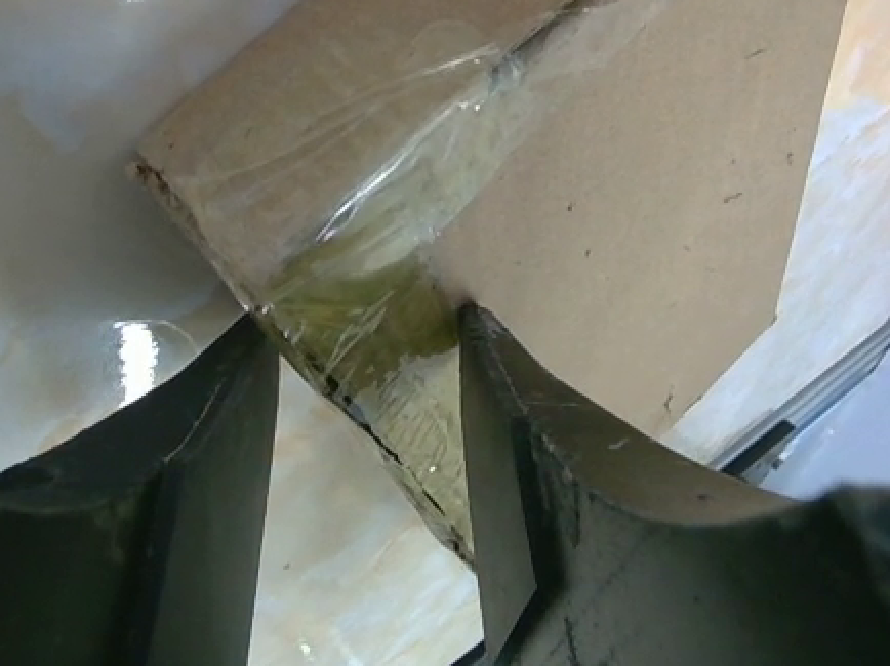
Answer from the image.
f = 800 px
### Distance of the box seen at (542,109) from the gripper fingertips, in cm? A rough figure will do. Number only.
5

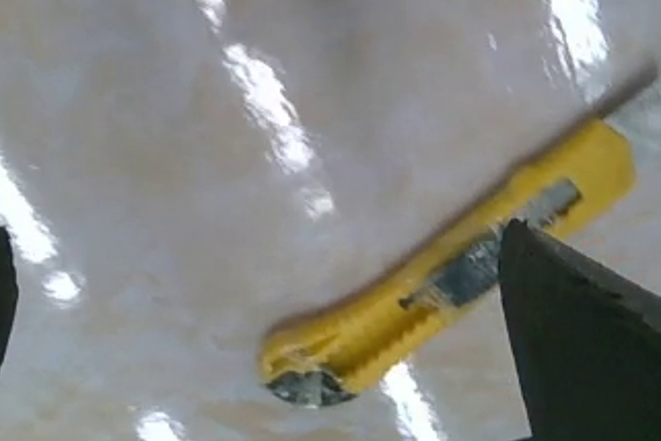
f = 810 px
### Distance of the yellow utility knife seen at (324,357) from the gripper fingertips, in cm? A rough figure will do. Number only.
11

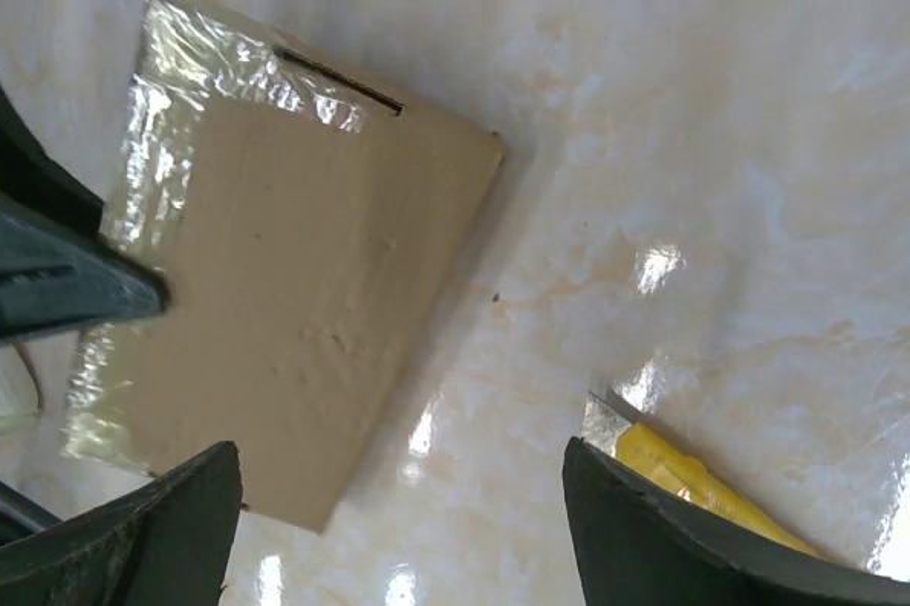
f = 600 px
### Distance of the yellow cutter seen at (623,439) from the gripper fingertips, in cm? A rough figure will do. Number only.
12

